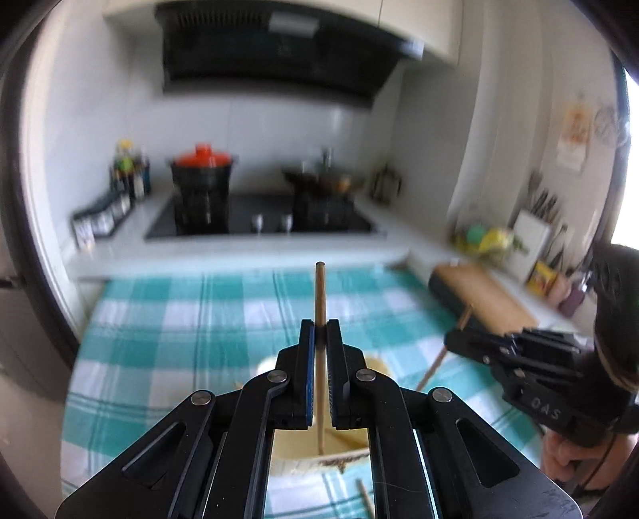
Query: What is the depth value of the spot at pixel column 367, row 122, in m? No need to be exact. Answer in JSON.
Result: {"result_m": 1.04}
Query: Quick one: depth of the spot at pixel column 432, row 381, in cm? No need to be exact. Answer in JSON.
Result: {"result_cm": 40}
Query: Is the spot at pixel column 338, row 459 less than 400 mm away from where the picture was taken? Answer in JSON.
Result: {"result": true}
